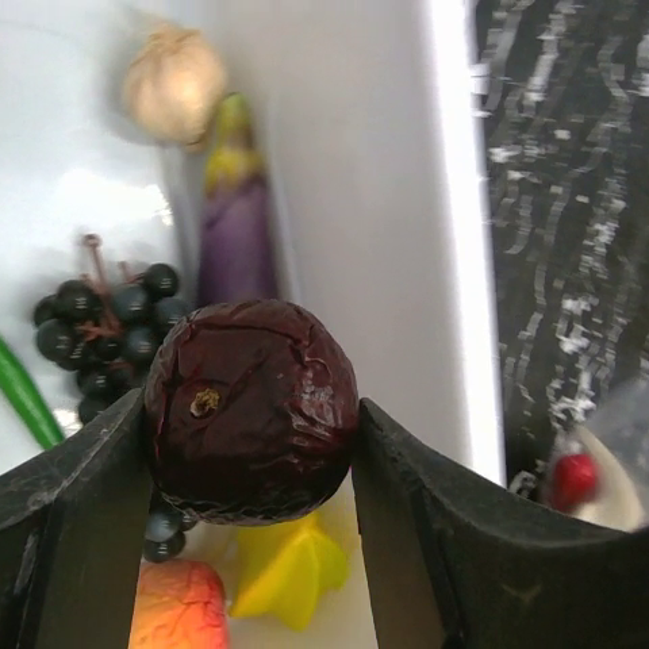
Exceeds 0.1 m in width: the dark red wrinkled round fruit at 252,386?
No.
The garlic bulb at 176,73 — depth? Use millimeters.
It's roughly 242 mm from the lens.
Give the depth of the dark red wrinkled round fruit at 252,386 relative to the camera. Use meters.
Around 0.12 m.
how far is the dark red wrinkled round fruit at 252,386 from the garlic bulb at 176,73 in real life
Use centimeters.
Roughly 17 cm.
